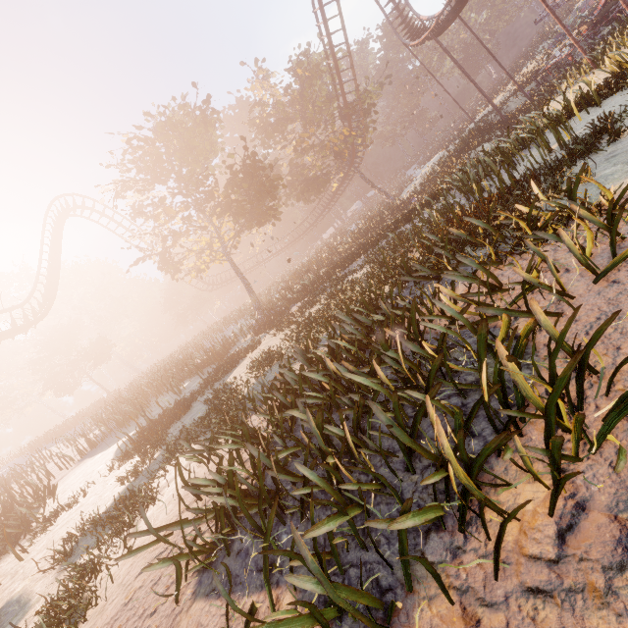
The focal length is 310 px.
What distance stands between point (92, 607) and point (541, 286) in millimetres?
7220

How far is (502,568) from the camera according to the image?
173cm

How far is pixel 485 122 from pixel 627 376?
38.1 metres

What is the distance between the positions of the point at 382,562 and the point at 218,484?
2.54 metres

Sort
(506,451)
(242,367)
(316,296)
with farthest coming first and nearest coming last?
(316,296), (242,367), (506,451)

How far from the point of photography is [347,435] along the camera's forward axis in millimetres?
2863

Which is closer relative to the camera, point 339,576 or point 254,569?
point 339,576

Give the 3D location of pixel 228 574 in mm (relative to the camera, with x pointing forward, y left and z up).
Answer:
(3018, 825, -2504)

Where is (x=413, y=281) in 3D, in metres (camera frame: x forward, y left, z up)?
(7.18, -2.28, 0.75)

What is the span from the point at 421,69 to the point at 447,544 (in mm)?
88867

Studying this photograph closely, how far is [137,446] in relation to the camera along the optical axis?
457 inches

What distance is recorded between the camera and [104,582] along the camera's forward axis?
4.93 metres

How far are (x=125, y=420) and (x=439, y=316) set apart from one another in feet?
61.5

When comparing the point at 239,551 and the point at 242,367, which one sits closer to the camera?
the point at 239,551

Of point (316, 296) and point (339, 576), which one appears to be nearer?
point (339, 576)

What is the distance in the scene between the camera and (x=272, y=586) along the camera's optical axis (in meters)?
2.72

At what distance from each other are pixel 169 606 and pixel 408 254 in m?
10.1

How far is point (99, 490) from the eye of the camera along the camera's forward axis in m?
10.1

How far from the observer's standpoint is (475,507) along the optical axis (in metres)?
2.11

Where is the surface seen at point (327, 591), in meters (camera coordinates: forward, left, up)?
(1.75, -0.07, -1.55)

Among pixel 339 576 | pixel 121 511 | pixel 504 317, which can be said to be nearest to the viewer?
pixel 339 576

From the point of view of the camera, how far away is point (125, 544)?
5441 millimetres

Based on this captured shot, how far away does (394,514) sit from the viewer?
2490 mm
